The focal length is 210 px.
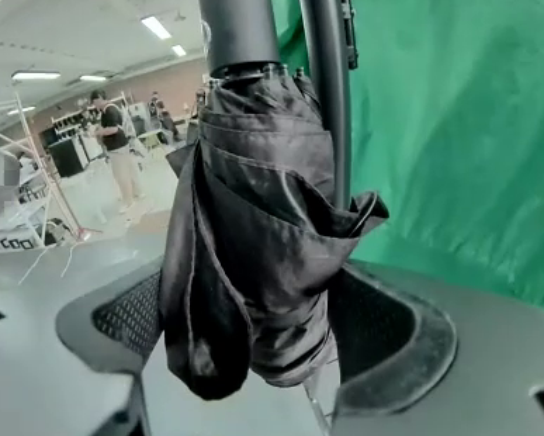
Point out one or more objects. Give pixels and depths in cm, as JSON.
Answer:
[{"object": "folded black umbrella", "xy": [243, 225], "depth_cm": 8.4}]

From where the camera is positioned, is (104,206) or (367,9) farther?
(104,206)

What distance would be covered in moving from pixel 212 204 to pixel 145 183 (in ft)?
13.123

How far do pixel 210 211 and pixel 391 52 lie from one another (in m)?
0.230

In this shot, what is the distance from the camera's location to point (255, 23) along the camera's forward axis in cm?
6.6

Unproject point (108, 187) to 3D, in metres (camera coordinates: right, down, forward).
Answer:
(-2.623, -0.353, 2.861)

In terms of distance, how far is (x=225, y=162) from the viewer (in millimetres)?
75

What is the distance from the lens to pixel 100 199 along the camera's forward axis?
277.7cm

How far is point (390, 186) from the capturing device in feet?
0.755

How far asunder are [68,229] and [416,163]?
3910mm

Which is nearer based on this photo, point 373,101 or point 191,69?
point 373,101

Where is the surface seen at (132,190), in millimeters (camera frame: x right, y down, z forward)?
(-2273, -349, 3057)

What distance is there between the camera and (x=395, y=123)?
19.3 cm

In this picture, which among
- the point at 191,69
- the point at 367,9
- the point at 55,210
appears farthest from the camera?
the point at 191,69

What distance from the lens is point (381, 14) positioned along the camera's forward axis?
142mm

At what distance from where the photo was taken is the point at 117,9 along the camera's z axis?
148.2 cm

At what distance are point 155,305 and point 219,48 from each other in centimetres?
11.9

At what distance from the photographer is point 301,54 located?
240 mm
